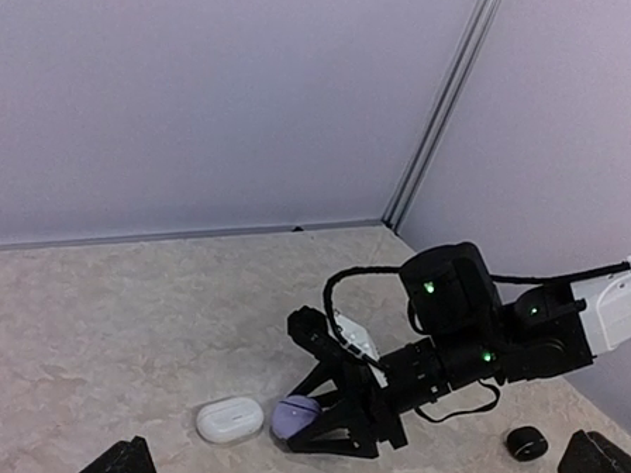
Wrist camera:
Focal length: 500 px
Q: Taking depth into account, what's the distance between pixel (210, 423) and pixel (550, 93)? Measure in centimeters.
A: roughly 73.1 cm
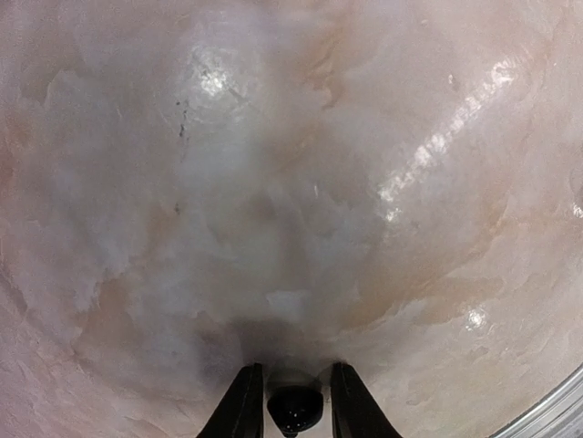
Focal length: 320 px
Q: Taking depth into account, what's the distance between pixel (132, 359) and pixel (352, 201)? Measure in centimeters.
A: roughly 8.7 cm
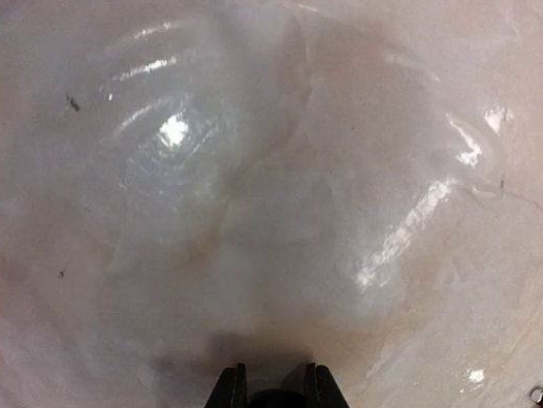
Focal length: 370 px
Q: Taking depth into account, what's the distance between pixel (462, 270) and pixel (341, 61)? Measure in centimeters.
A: roughly 6.5 cm
